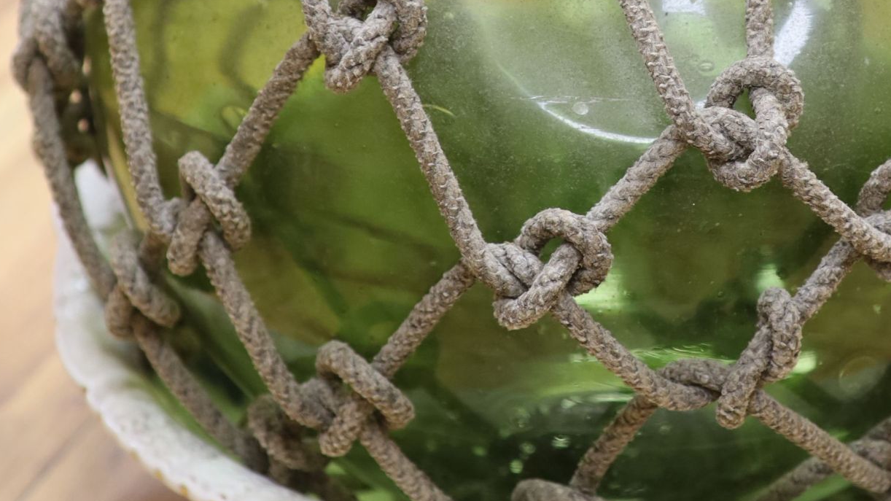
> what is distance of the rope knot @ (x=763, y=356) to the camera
80.1 centimetres
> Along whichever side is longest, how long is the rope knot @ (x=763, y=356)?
3.8 centimetres
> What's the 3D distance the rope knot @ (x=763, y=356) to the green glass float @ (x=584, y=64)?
9.0 centimetres
